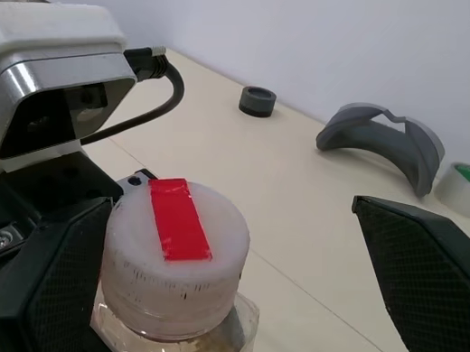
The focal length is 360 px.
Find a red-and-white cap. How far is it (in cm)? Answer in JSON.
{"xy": [176, 243], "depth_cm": 9.6}
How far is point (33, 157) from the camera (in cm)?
13.5
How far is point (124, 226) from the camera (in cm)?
9.8
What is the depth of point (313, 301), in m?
0.31
